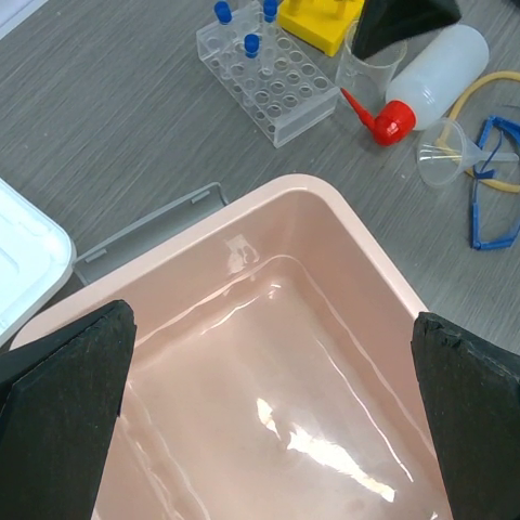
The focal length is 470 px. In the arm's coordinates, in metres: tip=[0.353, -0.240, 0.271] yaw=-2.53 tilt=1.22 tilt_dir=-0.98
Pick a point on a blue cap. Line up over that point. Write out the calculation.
Blue cap: pixel (251, 40)
Spot straight below the gripper: (256, 386)
Offset right in the picture ~ -0.010 m
Offset up in the picture ~ 0.275 m
Picture right, in the arm's axes = (cos(yaw), sin(yaw)) = (cos(-2.53), sin(-2.53)) = (-0.819, -0.574)
Picture up, in the arm's axes = (-sin(yaw), cos(yaw)) = (0.574, -0.819)
Move = offset right * picture right + offset up * picture up = -0.010 * (-0.819, -0.574) + 0.275 * (0.574, -0.819) = (0.166, -0.219) m
Target = tip + move = (0.353, -0.240) + (0.166, -0.219) = (0.519, -0.459) m
Distance to move = sqrt(0.166**2 + (-0.219)**2) = 0.275 m
Lined up before moving (within 0.02 m)? 0.275 >= 0.02, so no
